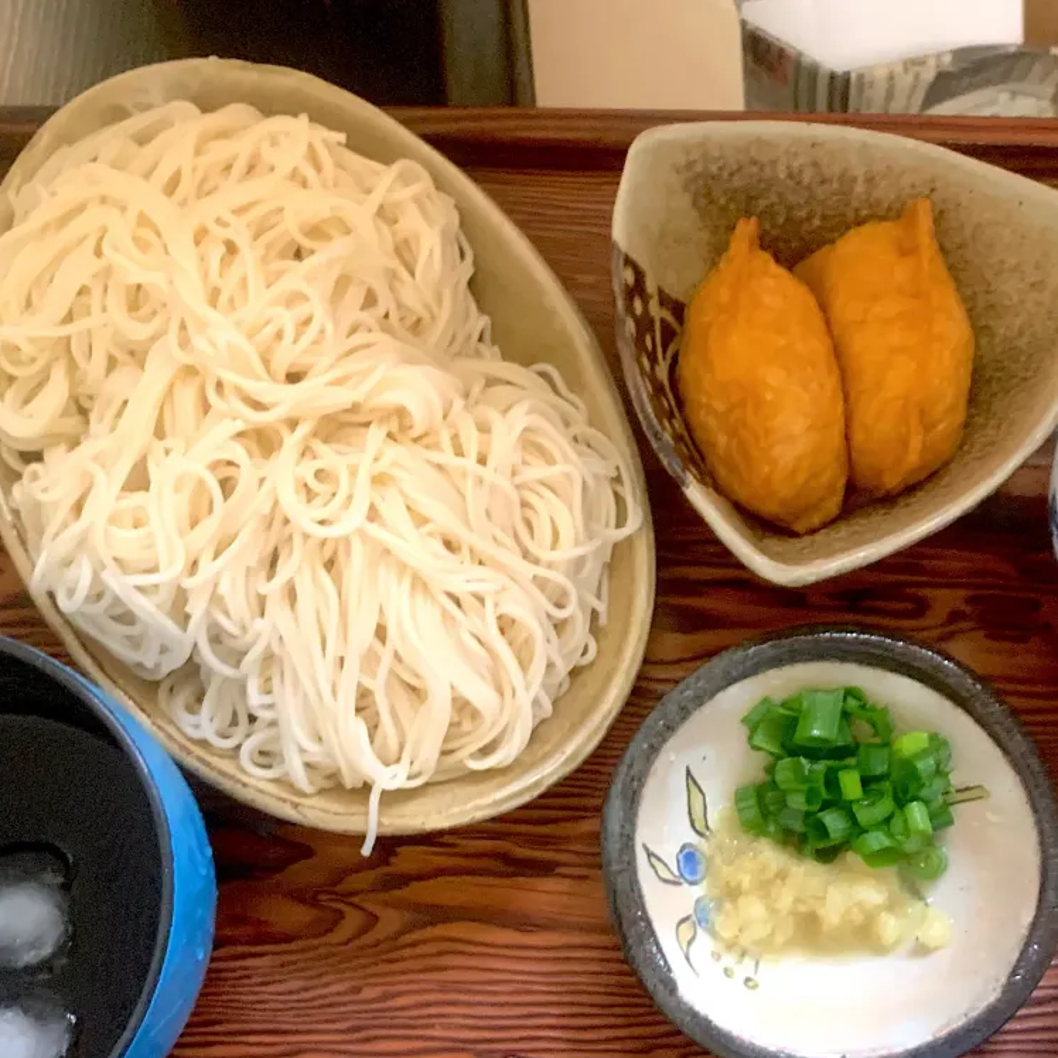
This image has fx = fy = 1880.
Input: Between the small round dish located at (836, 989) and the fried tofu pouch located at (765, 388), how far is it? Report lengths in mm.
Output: About 130 mm, straight-line.
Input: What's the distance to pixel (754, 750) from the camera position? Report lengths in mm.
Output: The depth is 417 mm.
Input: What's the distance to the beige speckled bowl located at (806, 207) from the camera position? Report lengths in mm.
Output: Roughly 417 mm from the viewpoint.
